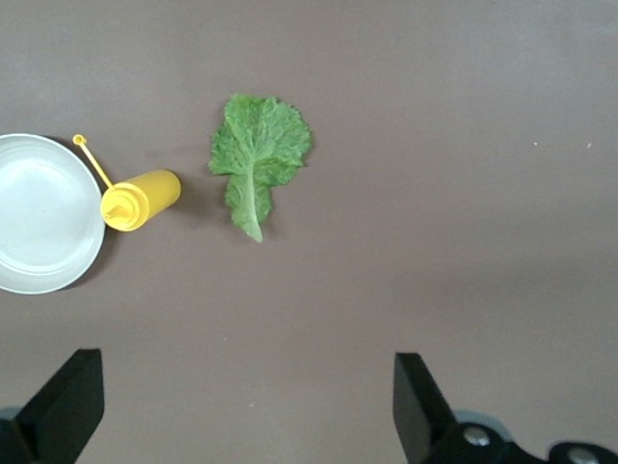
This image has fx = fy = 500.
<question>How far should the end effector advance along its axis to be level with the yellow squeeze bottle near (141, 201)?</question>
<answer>31.4 cm</answer>
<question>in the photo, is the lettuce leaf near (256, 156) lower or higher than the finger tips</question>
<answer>Higher</answer>
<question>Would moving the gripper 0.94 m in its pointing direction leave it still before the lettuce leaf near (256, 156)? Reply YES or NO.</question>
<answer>NO</answer>
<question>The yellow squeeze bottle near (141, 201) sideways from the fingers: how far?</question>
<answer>Left by 12.4 cm</answer>
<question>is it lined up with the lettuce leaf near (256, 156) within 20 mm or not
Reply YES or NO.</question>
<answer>NO</answer>
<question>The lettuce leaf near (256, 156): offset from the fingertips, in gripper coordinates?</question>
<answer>Left by 2.0 cm / up by 4.2 cm / forward by 43.2 cm</answer>
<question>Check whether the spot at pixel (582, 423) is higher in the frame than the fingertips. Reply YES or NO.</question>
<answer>NO</answer>
